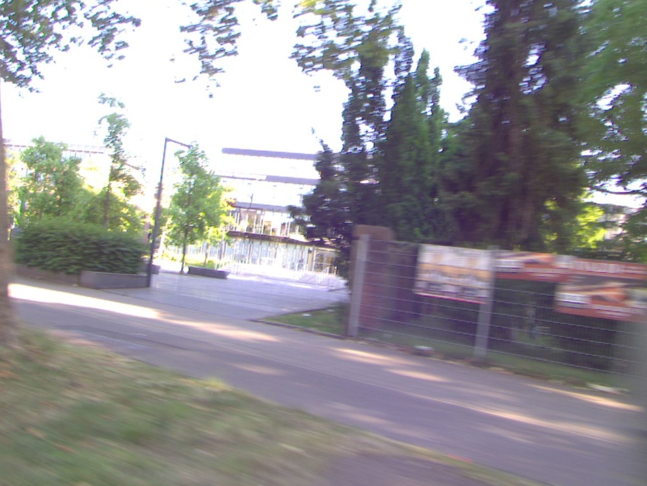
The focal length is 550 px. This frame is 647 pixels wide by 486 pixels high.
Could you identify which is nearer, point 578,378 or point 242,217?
point 578,378

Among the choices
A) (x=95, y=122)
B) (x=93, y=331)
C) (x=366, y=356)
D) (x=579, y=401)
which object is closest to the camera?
(x=579, y=401)

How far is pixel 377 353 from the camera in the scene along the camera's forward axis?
9.21 meters

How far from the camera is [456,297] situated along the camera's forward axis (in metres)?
9.40

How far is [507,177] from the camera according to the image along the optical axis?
12.7m

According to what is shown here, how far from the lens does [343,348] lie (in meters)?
9.29

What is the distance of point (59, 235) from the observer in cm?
1550

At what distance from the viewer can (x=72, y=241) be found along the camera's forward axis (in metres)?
15.1

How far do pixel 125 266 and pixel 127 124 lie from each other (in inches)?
482

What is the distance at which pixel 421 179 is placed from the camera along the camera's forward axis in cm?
2207

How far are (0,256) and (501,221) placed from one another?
485 inches

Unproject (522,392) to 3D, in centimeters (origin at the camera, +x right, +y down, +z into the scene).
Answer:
(273, 196, 729)

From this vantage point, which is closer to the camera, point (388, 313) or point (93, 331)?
point (93, 331)

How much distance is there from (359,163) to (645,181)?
8.54 m

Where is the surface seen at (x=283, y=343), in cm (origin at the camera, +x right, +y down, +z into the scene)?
(-66, 161, 899)

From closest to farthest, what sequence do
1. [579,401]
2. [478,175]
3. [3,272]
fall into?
[3,272] → [579,401] → [478,175]

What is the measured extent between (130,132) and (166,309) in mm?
16809

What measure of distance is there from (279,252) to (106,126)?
46464mm

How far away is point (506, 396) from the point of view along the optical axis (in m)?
6.78

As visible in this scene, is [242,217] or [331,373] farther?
[242,217]

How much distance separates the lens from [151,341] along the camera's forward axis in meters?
7.75

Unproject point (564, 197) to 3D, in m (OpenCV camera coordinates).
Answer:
(5.97, -1.07, 13.42)

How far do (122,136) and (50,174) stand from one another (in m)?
8.19
